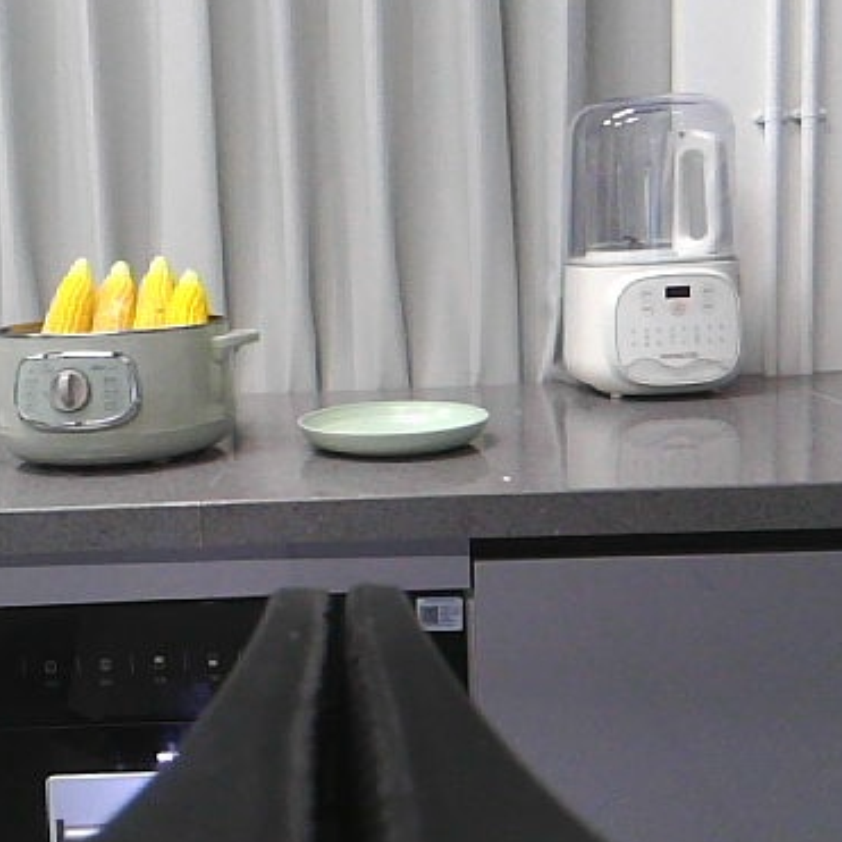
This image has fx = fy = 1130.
(1) Keeping the corn visible while masking the white blender, from which side of the image should a card slide in: right or left?
Solution: right
(2) To move the white blender onto the spot of the corn by the shortest path, which way does it go in the image, right or left?
Solution: left
(3) If the robot turns its camera a little to the right, does the pot at <130, 396> move toward the middle of the view?
Solution: no
(4) If this picture were projected onto a screen, which side would the pot at <130, 396> be on for the audience in front: left or right?
Solution: left
